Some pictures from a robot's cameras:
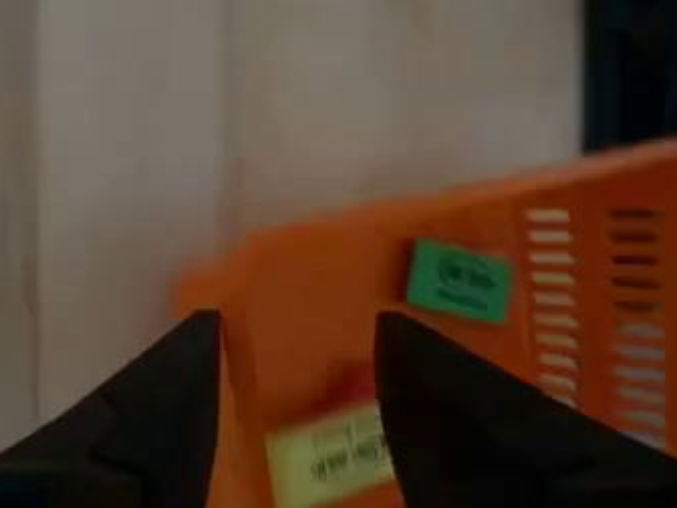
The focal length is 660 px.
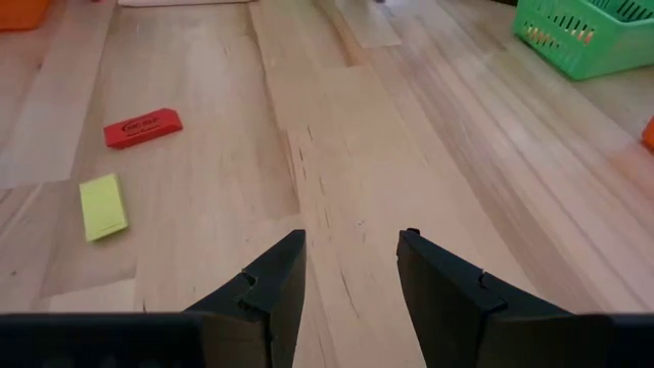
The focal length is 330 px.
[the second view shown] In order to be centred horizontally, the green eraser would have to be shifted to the right.
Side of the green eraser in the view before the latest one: right.
